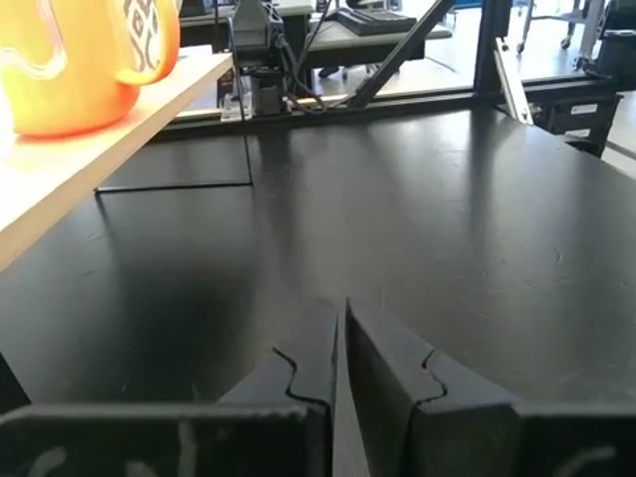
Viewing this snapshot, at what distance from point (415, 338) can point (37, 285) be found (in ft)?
1.28

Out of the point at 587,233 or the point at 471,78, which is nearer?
the point at 587,233

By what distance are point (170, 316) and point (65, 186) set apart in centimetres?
16.6

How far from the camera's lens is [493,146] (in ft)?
1.82

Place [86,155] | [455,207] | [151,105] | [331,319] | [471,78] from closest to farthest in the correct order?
[331,319] < [86,155] < [151,105] < [455,207] < [471,78]

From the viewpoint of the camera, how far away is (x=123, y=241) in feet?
1.36

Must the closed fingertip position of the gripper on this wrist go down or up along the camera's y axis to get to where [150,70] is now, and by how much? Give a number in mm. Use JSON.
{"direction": "up", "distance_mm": 112}

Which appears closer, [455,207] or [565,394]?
[565,394]

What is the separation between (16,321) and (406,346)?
35.7 cm

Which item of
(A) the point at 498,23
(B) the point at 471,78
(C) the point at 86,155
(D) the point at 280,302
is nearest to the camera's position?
(C) the point at 86,155

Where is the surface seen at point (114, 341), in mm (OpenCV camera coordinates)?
(-145, 73, 298)

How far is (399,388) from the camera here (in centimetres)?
6.5

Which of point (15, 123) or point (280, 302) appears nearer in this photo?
point (15, 123)

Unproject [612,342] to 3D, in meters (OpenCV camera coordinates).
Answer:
(0.184, 0.065, 0.271)

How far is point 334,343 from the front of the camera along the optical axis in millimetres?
77

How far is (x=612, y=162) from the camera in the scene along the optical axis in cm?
252.9

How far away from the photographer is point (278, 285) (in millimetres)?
341

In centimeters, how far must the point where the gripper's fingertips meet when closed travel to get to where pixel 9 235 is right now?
11.8

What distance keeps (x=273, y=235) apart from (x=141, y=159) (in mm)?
314

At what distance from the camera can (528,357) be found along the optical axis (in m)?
0.27

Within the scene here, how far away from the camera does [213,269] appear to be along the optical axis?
365mm

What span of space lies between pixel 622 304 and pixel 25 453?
0.35m

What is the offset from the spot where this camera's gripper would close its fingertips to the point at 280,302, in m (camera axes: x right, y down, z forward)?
(-0.035, 0.028, 0.214)

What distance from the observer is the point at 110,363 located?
0.28 meters

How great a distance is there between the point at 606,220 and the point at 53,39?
43.3 cm

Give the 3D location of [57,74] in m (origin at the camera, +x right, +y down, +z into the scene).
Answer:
(-0.112, -0.071, 0.180)

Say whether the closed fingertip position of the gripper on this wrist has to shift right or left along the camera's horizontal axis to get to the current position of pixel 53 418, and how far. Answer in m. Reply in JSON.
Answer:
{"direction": "left", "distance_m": 0.027}
